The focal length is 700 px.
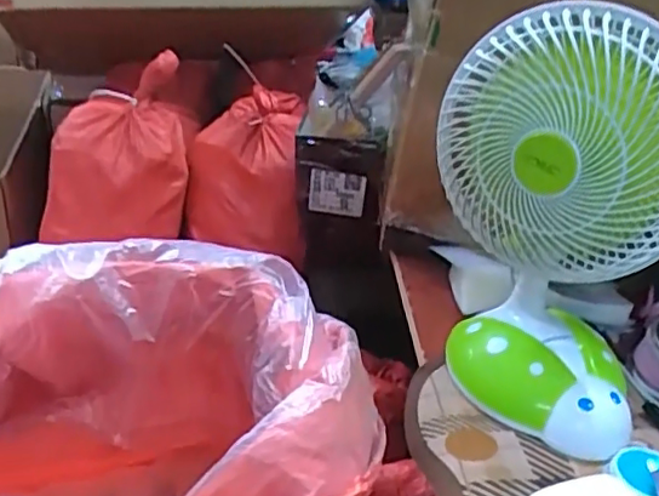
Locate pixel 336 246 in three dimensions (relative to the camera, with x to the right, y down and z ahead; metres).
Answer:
(0.011, -0.002, 1.155)

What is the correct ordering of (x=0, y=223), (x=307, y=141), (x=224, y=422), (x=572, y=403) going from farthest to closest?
(x=0, y=223)
(x=307, y=141)
(x=224, y=422)
(x=572, y=403)

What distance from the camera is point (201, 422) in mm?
677

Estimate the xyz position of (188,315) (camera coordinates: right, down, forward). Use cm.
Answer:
(-11.8, 5.7, 58.7)

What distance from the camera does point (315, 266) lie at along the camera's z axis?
1.201 metres

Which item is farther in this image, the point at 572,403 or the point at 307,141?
the point at 307,141

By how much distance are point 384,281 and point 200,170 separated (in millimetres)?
396

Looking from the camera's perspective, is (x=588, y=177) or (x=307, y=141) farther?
(x=307, y=141)

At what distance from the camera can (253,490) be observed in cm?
49.9

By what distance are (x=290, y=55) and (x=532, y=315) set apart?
78.6 centimetres

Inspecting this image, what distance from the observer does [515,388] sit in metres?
0.630

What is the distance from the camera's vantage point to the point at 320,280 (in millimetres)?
1231

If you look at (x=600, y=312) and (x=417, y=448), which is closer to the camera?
(x=417, y=448)

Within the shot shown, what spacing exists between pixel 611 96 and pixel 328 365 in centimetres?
28.8

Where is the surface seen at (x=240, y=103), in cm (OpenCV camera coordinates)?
(-12.7, -20.5, 100.9)

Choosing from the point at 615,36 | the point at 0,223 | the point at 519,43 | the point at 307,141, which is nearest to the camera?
the point at 615,36

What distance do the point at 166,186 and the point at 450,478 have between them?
0.590 meters

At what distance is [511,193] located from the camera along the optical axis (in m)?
0.564

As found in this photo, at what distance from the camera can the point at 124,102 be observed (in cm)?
96.0

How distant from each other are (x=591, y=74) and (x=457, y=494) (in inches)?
13.29

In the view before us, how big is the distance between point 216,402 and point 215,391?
12mm

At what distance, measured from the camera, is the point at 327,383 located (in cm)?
54.1

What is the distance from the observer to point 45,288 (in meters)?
0.572
